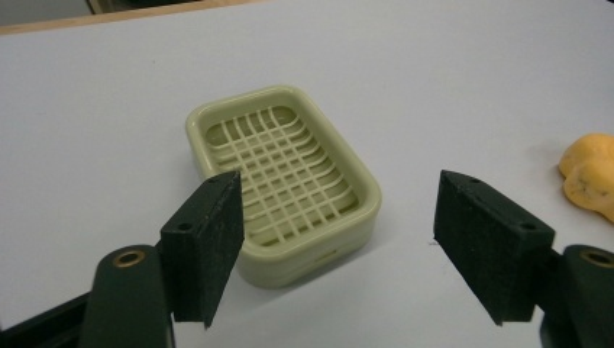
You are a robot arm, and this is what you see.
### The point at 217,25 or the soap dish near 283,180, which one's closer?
soap dish near 283,180

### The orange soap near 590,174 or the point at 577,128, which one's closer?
orange soap near 590,174

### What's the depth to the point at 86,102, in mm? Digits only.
251

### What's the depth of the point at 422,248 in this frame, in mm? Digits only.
188

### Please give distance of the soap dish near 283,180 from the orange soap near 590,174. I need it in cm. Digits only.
19.1

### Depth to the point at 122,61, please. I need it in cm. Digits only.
28.7

